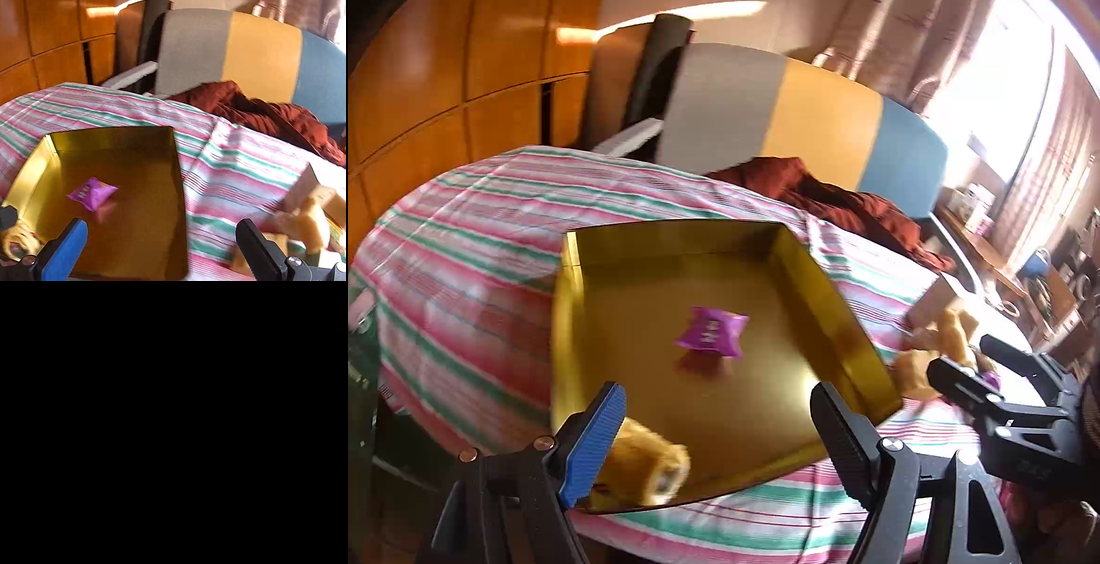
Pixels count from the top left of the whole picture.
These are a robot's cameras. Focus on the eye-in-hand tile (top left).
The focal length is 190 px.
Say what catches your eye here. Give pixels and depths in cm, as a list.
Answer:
- chair (256,46): 82.2 cm
- dark red cloth (272,115): 55.4 cm

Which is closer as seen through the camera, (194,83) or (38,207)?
(38,207)

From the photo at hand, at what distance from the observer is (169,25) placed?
38.17 inches

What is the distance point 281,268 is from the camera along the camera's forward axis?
5.9 centimetres

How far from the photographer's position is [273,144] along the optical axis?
1.444ft

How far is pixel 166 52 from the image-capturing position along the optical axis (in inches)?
40.31

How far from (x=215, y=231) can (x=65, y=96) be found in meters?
0.681

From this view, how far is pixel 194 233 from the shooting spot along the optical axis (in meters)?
0.247

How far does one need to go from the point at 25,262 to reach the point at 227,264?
0.234 metres

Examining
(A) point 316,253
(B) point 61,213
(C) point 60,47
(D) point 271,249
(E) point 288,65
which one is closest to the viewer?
(D) point 271,249

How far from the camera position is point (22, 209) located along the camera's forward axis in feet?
0.801

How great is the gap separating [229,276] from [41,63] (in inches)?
46.35

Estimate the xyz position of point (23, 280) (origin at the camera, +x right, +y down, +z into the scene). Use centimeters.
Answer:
(-5.8, 5.2, 4.2)

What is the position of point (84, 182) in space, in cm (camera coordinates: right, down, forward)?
(-15.9, 7.2, 31.4)

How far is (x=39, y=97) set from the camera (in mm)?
657

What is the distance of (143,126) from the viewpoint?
0.367m

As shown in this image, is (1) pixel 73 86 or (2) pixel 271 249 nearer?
(2) pixel 271 249

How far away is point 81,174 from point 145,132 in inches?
5.77
